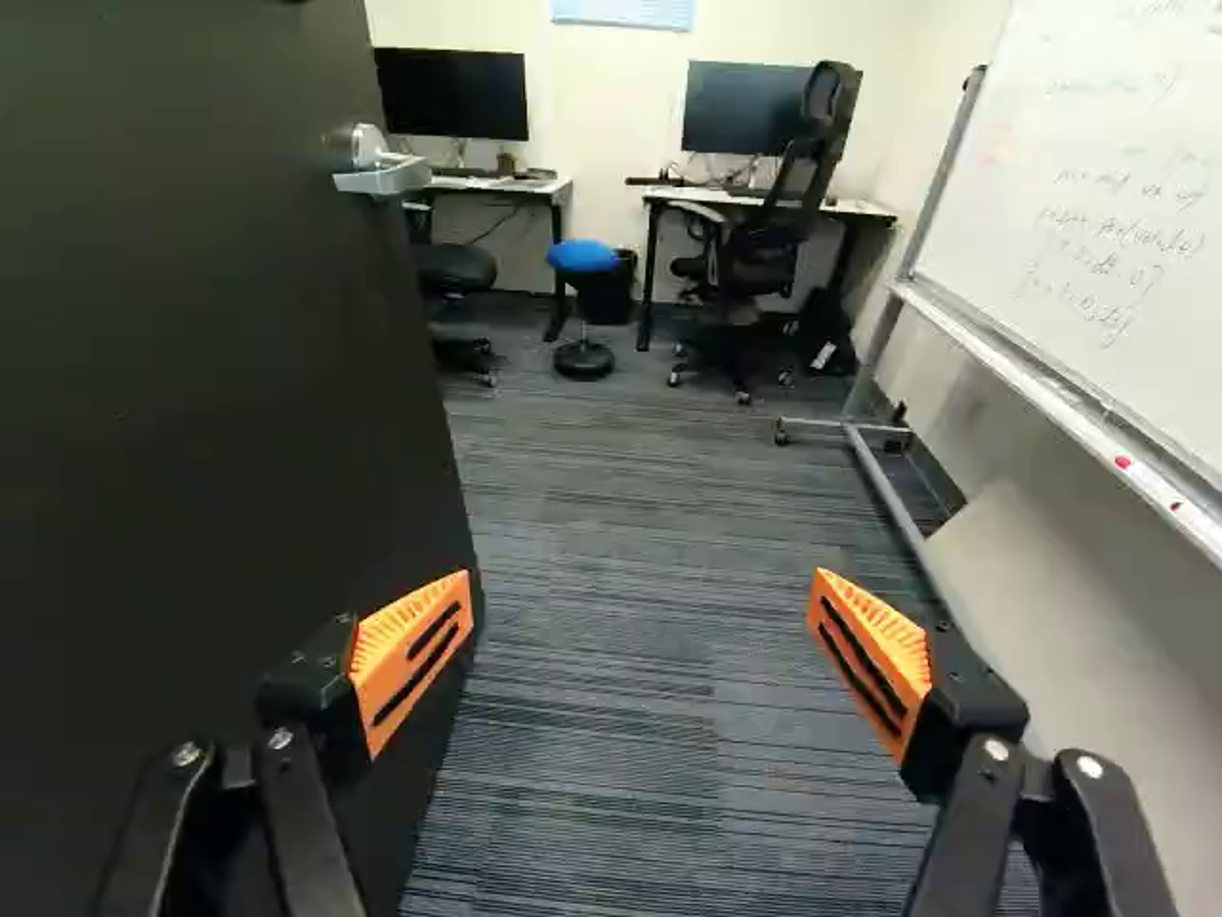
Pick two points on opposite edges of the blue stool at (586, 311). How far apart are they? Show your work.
Real size ~ 61.3 cm
Opposite edges: (581, 379), (592, 242)
Apparent size = sqrt((592 - 581)**2 + (379 - 242)**2) = 137 px
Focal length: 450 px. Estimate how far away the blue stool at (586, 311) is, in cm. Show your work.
Distance from the camera = focal length * real size / apparent size = 450 * 61.3 / 137 = 201.4 cm
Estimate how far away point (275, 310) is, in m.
0.38
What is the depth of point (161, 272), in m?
0.28
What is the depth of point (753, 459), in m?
1.82
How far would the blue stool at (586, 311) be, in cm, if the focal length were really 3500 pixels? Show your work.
Distance from the camera = focal length * real size / apparent size = 3500 * 61.3 / 137 = 1566.1 cm
